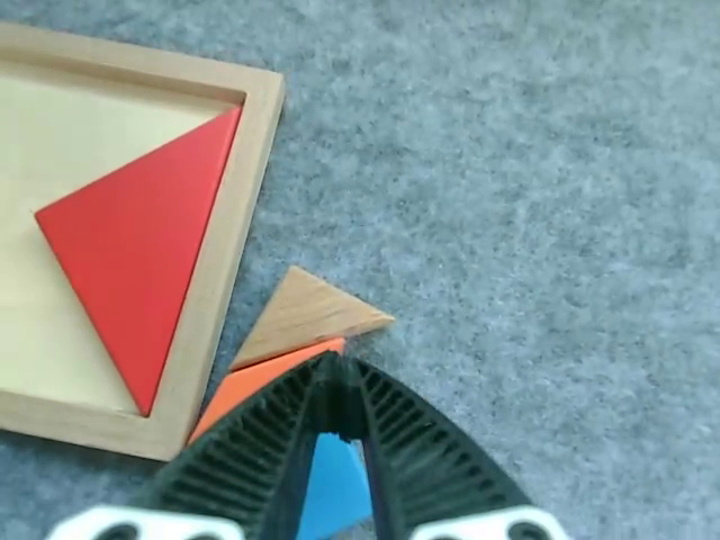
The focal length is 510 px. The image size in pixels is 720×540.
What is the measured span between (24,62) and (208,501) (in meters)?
0.164

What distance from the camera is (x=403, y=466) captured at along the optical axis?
87 millimetres

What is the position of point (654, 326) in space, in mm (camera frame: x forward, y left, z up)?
(155, -86, -17)

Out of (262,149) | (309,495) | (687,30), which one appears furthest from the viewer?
(687,30)

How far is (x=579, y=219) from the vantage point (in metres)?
0.164

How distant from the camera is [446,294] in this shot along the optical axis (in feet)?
0.510

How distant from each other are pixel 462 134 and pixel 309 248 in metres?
0.065

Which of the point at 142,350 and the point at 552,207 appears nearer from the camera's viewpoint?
the point at 142,350

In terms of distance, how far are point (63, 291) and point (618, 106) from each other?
189mm

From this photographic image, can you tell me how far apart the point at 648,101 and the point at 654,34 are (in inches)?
1.18

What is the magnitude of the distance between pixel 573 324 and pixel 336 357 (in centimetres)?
7.7

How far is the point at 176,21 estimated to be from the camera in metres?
0.178

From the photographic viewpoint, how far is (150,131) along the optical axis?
0.164 meters

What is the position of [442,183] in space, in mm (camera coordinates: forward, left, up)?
(165, -23, 28)

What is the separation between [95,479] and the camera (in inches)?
5.36

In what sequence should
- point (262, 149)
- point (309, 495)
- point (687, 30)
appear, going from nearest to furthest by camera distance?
point (309, 495) → point (262, 149) → point (687, 30)

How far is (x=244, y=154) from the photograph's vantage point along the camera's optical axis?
15.6 cm

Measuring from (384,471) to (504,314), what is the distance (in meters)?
0.081

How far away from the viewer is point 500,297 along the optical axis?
0.512 ft

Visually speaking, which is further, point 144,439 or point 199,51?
point 199,51

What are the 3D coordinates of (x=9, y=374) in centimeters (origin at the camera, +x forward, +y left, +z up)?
(14.1, 10.1, -2.9)

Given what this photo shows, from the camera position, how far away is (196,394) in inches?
5.38

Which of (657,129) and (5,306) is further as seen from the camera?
(657,129)
